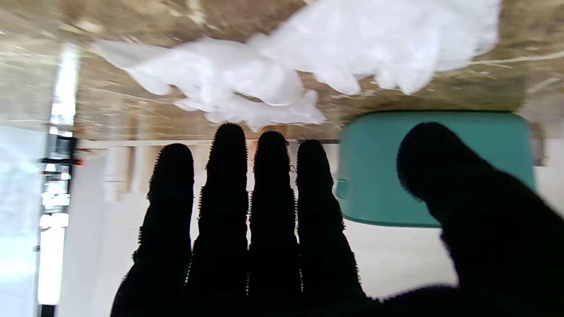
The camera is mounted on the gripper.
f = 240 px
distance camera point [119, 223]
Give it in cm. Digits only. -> 76.2
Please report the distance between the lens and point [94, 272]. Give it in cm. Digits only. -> 75.3
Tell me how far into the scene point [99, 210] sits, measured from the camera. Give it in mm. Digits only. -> 786
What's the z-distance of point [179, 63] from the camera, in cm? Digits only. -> 17.3
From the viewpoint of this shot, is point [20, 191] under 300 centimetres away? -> yes
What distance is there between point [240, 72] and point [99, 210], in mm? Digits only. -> 853
